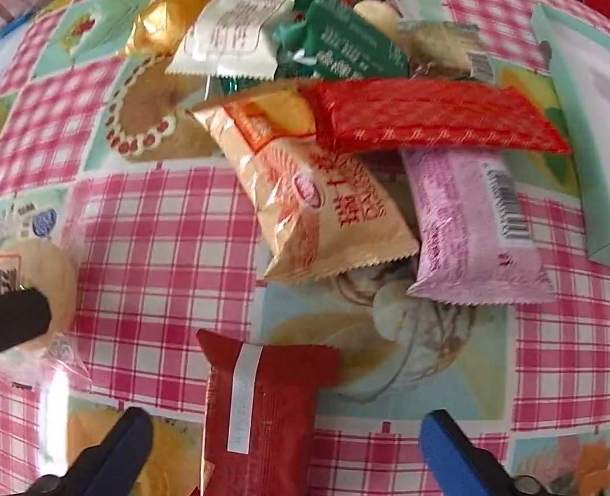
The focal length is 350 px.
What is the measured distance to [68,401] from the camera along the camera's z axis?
0.524 feet

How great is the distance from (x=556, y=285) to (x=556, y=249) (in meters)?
0.022

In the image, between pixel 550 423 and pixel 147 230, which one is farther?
pixel 147 230

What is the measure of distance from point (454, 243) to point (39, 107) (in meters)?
0.364

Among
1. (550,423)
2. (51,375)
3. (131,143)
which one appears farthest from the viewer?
(131,143)

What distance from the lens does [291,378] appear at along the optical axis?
0.466 ft

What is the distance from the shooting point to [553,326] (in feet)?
0.514

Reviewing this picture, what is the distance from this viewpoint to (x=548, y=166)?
0.632 ft

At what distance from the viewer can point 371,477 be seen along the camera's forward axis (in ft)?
0.468

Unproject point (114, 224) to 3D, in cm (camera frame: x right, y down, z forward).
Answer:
(-11.8, -1.8, 19.7)

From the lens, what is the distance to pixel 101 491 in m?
0.060

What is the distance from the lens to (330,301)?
171 mm

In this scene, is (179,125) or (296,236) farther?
(179,125)

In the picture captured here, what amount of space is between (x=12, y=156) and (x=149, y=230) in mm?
196

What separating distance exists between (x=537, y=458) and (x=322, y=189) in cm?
17.9

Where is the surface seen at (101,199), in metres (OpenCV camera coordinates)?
(-0.133, -0.038, 0.204)

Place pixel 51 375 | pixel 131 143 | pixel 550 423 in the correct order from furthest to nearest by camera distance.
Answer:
pixel 131 143, pixel 51 375, pixel 550 423

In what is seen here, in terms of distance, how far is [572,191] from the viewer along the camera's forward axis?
0.184m

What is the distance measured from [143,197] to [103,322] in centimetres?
8.0

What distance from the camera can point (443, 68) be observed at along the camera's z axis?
0.703 feet

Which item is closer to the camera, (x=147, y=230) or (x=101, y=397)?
(x=101, y=397)

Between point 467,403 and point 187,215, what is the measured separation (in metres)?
0.183

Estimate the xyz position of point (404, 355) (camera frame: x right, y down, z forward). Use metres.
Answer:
(0.049, 0.050, 0.159)
